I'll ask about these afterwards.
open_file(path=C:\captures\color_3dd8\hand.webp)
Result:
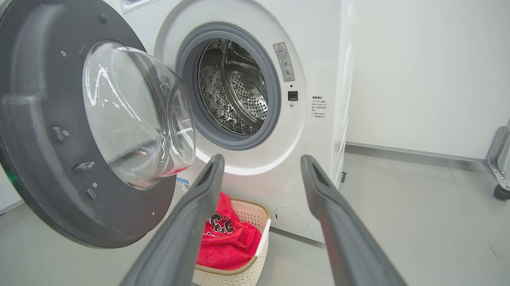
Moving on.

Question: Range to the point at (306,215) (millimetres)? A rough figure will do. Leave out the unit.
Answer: 571

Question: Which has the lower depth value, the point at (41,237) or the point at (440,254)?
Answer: point at (440,254)

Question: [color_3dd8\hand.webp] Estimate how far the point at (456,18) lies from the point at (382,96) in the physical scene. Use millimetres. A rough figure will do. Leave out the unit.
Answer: 343

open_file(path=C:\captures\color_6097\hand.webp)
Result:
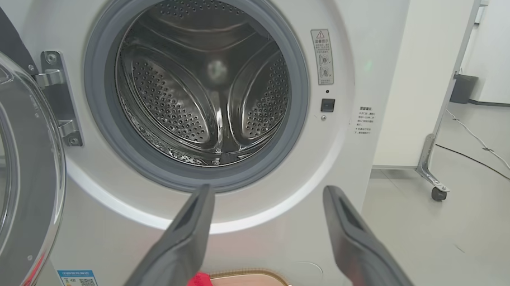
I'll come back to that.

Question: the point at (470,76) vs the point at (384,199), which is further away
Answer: point at (470,76)

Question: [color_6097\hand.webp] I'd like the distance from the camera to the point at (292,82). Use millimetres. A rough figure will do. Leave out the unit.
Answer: 428

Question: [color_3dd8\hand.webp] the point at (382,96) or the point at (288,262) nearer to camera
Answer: point at (288,262)

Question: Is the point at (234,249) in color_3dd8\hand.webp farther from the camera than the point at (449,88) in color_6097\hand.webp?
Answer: No

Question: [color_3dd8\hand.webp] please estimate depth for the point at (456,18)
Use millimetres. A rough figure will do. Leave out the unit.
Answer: 636

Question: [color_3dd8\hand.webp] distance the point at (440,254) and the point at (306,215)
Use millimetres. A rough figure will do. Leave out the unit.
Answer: 423

